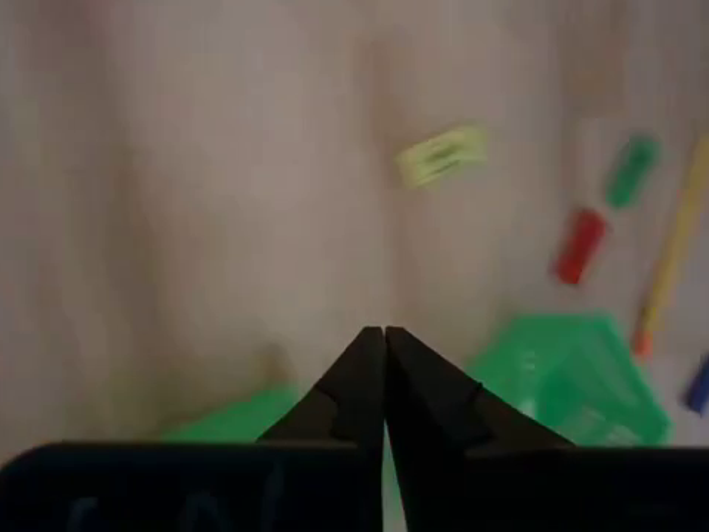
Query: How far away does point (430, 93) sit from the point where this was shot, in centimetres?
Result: 25.1 cm or so.
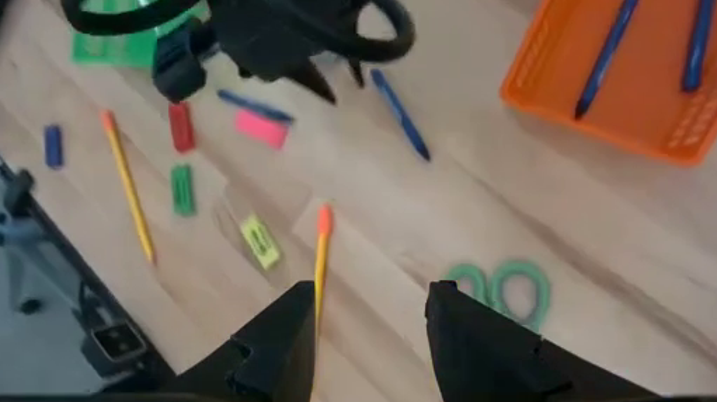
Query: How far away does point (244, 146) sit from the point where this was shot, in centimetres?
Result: 42.3 cm or so.
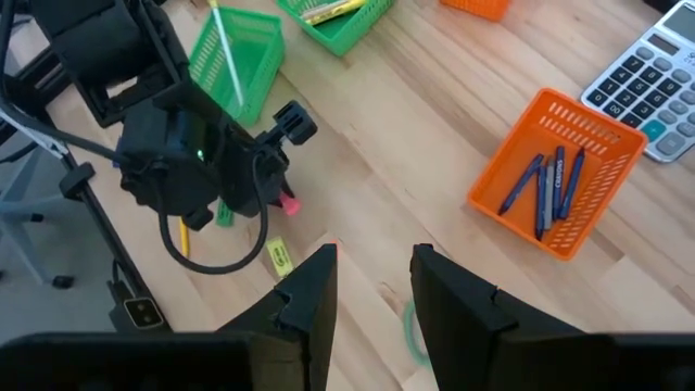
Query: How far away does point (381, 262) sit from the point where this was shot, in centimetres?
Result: 42.4 cm or so.
